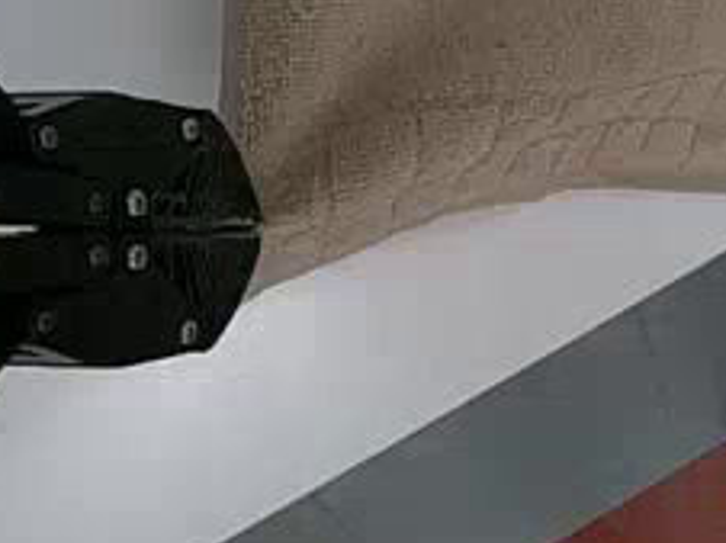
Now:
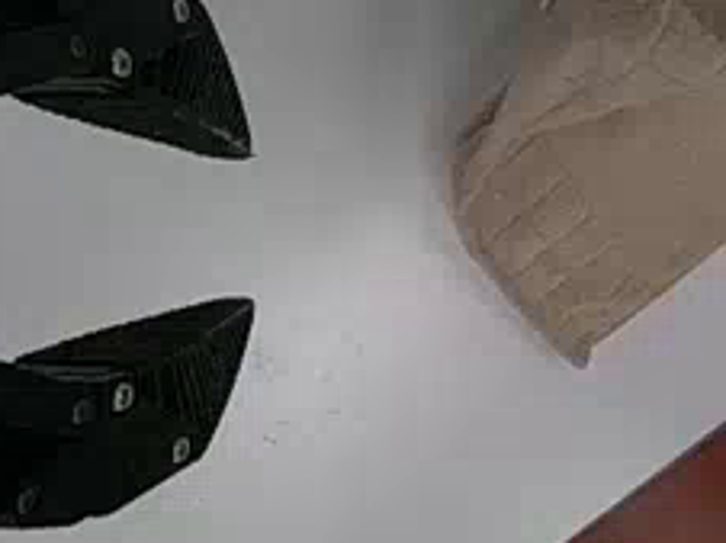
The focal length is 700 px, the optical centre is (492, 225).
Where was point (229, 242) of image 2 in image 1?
out of view
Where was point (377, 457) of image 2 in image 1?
out of view
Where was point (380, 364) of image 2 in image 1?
out of view
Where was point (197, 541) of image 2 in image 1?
out of view
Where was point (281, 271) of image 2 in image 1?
out of view
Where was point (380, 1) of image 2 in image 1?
out of view
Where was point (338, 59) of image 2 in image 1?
out of view
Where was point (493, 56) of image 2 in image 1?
out of view
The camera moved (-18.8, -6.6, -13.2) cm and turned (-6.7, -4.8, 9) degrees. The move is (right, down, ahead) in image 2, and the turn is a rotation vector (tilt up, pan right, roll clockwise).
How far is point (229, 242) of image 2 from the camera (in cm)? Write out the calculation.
Same point in image 1: out of view, so can't triangulate
Depth by eye ≈ 30.4 cm
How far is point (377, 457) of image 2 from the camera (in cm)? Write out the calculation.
Same point in image 1: out of view, so can't triangulate
Depth by eye ≈ 41.0 cm
